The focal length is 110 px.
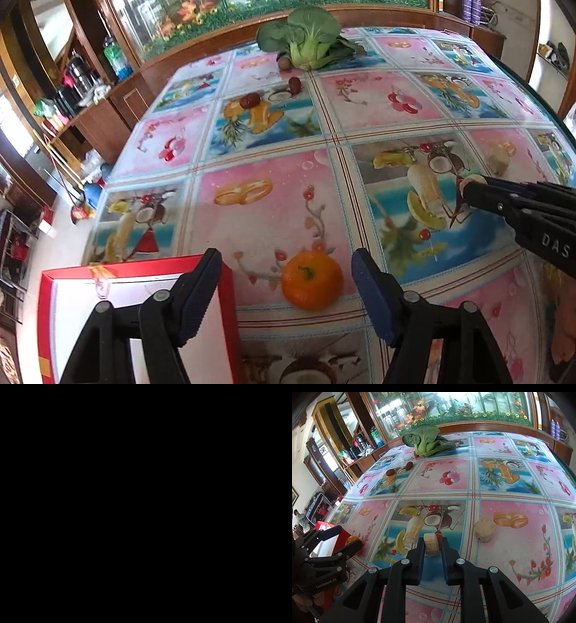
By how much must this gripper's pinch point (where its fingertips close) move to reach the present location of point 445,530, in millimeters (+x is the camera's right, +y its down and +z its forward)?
(15, -13, 9)

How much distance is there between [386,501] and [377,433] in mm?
1337

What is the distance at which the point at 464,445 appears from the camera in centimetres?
28.7

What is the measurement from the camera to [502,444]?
0.793 ft

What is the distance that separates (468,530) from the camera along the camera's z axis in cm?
12.8

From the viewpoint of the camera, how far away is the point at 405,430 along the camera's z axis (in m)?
0.966

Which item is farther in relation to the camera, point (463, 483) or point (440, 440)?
point (440, 440)

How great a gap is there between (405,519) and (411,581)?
11.6 cm

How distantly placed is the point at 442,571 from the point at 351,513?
282 mm

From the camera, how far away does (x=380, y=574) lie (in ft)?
0.209

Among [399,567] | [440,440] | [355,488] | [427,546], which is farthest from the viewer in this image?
[355,488]

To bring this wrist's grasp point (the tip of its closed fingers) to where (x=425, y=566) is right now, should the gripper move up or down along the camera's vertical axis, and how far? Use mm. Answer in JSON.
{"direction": "down", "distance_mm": 27}

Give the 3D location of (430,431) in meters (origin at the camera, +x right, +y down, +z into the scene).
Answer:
(-0.007, -0.226, 0.245)

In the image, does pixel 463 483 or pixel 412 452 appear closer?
pixel 463 483

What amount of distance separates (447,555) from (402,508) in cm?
12.9

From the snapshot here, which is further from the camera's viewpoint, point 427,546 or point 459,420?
point 459,420

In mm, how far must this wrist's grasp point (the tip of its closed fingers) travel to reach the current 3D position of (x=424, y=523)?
35

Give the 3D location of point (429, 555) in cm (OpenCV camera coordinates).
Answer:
(-0.4, 5.0, 12.0)

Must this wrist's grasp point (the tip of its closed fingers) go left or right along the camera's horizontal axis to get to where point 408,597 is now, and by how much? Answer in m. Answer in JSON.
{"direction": "left", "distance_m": 0.030}

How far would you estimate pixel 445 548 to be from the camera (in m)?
0.095

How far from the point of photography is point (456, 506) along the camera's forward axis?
0.156m

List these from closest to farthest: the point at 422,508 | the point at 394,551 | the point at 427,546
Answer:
the point at 427,546 → the point at 394,551 → the point at 422,508

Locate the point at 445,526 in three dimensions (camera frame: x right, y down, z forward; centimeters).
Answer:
(1.7, 1.8, 14.1)

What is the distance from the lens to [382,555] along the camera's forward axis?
0.141 meters

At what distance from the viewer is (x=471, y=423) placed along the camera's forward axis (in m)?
0.728

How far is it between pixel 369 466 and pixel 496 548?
1629 millimetres

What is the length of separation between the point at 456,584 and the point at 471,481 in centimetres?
16.4
